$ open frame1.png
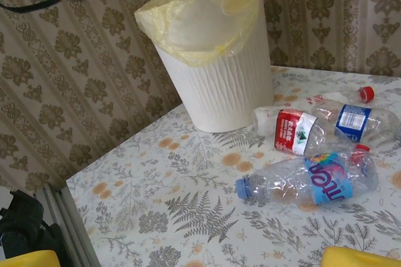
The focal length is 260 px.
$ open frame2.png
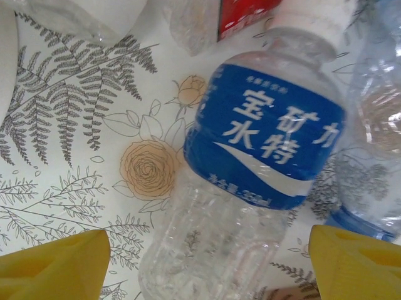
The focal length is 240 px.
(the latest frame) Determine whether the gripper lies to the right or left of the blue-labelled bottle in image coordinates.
left

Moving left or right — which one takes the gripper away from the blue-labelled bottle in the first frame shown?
left

